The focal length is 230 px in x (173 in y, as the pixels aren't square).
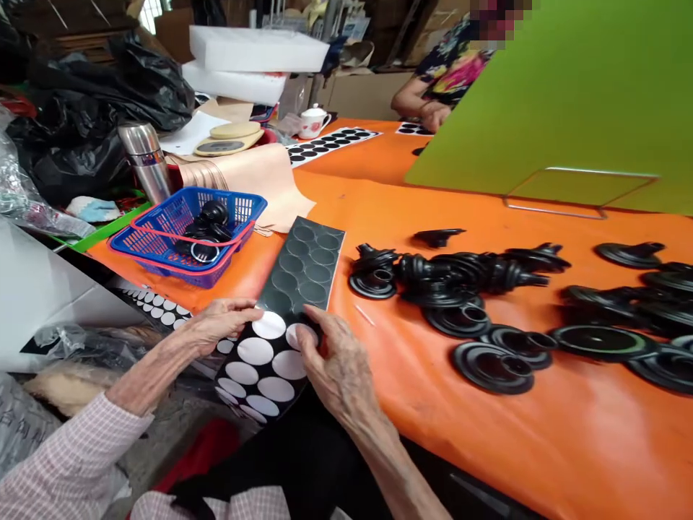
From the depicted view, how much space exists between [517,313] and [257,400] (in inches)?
15.17

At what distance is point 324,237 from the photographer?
0.431 m

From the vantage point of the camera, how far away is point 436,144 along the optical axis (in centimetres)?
54.3

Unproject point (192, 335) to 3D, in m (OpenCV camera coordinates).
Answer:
(-0.137, 0.101, 0.185)

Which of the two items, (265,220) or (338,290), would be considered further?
(265,220)

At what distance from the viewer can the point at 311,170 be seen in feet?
2.157

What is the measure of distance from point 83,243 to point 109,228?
6.2 cm

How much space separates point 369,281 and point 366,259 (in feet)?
0.144

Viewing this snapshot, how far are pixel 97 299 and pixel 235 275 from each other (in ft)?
1.755

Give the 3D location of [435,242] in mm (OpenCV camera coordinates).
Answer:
(134, -40, 512)

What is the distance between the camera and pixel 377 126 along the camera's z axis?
0.936 meters

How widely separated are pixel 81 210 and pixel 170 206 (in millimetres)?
184

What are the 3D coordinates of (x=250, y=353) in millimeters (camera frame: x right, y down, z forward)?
(-106, 156, 266)

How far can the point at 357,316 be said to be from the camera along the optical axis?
0.365 m

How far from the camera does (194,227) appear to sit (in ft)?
1.189

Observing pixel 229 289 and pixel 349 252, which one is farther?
pixel 349 252

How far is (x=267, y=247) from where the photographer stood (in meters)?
0.408

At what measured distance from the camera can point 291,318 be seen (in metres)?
0.309

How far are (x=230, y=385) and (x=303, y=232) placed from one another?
1.076 ft

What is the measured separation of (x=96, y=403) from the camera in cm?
12.9
